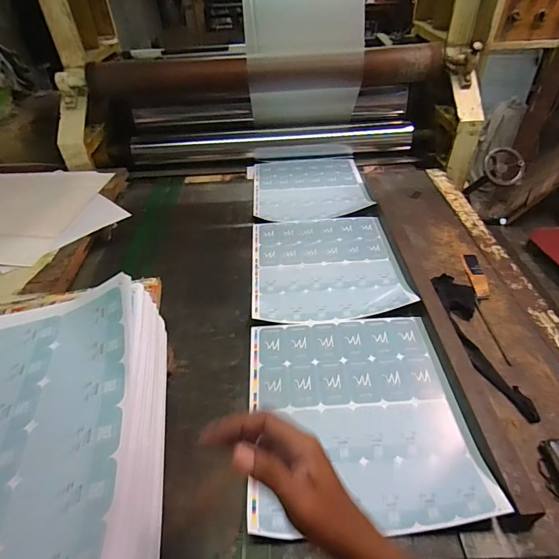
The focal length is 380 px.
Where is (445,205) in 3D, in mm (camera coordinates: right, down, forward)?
(501, -222, 1159)

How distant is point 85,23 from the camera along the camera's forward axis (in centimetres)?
129.0

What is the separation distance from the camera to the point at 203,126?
1.37 metres

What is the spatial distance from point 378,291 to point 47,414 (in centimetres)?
67.8

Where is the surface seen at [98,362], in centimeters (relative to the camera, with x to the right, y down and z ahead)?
(-21.2, 9.8, 45.1)

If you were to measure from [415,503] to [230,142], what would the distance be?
124.7 cm

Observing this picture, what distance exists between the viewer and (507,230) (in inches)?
94.00

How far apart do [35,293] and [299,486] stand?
0.74 m

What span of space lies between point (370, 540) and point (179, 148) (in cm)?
135.0

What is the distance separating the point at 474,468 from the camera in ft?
1.89

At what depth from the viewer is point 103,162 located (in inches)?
54.55

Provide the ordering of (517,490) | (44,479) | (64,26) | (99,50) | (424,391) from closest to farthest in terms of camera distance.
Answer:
(44,479)
(517,490)
(424,391)
(64,26)
(99,50)

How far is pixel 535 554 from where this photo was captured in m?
0.50

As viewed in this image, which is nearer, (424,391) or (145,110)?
(424,391)

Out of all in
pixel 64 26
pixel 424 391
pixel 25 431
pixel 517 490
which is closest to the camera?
pixel 25 431

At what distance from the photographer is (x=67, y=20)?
1.18 meters

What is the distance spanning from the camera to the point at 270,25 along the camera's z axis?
113.0 cm

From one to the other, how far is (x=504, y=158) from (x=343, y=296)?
30.72 inches

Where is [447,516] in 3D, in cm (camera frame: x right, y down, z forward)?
(23.2, 32.8, 53.2)

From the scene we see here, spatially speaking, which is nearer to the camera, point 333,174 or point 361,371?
point 361,371

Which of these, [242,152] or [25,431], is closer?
[25,431]

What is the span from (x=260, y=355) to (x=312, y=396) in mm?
136

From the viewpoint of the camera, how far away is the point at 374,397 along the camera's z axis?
68.5cm
